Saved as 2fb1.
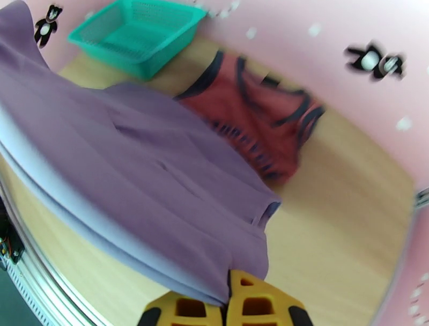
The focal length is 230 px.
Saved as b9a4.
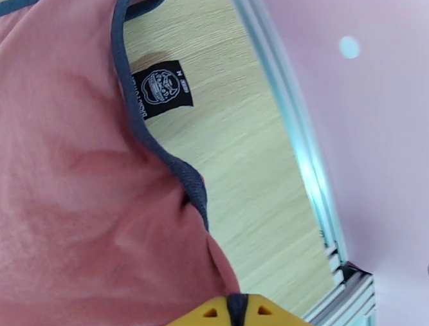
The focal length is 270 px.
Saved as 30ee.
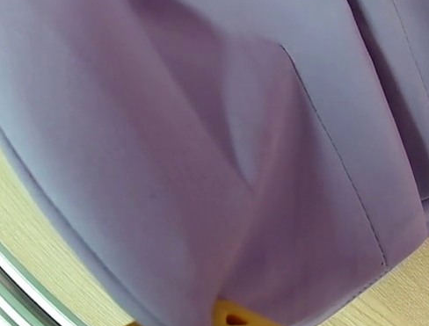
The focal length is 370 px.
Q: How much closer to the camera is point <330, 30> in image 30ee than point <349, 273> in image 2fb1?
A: 21.9 centimetres.
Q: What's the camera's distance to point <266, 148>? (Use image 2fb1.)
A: 42.1 centimetres.
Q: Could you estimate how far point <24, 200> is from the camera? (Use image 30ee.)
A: 19.3 centimetres.
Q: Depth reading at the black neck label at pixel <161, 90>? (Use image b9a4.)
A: 19.1 centimetres.
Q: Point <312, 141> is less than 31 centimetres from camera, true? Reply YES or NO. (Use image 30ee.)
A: YES.
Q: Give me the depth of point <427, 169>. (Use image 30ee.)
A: 17.2 centimetres.
